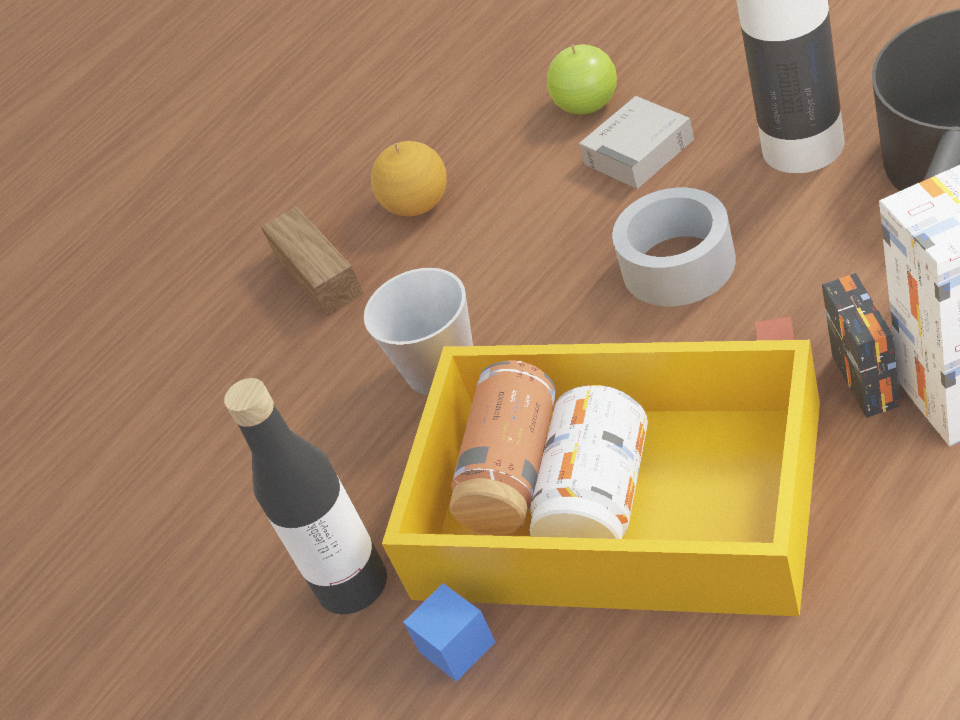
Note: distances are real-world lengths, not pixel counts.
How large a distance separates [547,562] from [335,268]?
43.7 centimetres

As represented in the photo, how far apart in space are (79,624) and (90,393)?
27.4 centimetres

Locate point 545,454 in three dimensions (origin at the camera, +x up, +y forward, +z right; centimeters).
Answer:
(-7.3, 115.6, 5.0)

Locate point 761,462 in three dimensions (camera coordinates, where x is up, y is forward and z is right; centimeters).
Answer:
(-8.0, 117.3, 22.0)

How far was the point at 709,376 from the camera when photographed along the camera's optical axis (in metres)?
1.190

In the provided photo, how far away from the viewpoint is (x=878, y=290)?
1267mm

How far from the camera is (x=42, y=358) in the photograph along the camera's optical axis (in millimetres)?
1502

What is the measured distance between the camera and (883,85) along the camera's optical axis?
52.89 inches

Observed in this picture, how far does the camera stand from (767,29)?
4.207 ft

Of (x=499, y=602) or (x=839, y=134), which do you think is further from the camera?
(x=839, y=134)

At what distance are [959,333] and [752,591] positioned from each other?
0.233 metres

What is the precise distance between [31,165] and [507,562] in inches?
36.30

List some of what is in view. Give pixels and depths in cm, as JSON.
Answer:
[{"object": "bottle", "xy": [307, 505], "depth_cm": 108.9}, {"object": "cube", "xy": [449, 632], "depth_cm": 109.4}]

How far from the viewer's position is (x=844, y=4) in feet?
5.075

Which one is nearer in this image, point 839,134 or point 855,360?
point 855,360

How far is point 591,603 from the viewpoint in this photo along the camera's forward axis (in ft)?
3.682

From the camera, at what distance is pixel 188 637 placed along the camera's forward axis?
1210 mm

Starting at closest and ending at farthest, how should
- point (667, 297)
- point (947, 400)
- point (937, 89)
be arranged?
1. point (947, 400)
2. point (667, 297)
3. point (937, 89)
